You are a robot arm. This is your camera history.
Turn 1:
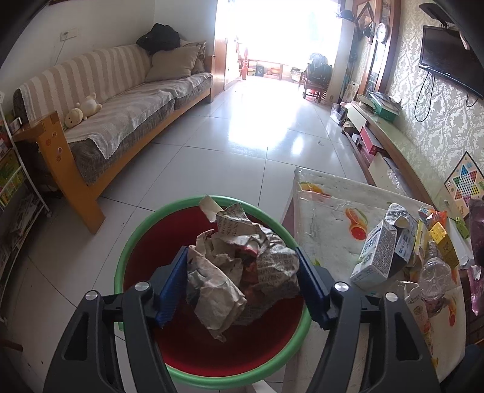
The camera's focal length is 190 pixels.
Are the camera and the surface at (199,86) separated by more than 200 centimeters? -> no
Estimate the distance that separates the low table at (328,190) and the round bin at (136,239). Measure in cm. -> 35.1 centimeters
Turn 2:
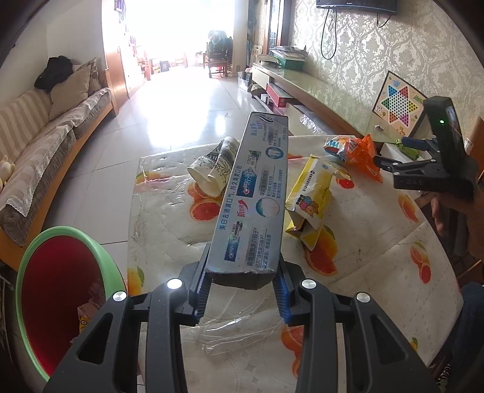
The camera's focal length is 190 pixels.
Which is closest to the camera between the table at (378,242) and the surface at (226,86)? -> the table at (378,242)
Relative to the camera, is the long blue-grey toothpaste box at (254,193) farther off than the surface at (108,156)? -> no
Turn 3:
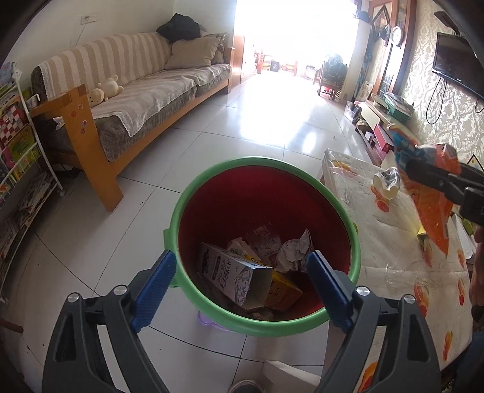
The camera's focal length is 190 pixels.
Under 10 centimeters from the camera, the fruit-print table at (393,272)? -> no
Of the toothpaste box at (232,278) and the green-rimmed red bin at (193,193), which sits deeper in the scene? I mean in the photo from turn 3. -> the green-rimmed red bin
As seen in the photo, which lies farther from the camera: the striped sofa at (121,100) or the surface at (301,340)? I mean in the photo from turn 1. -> the striped sofa at (121,100)
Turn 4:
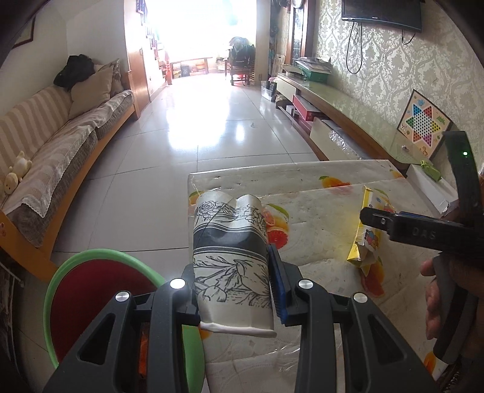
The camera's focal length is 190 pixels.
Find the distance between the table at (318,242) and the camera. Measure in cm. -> 24.0 centimeters
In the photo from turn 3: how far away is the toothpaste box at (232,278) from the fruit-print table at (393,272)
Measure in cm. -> 24.8 centimeters
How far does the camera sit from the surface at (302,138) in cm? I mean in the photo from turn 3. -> 134.4 centimeters
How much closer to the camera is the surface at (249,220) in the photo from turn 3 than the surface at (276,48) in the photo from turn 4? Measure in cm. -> 172.7 centimeters
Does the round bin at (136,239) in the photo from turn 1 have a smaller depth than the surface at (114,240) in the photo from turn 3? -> yes
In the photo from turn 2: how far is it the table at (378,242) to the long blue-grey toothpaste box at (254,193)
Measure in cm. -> 22.9 centimeters
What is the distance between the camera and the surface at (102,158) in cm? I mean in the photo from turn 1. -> 60.5 centimeters
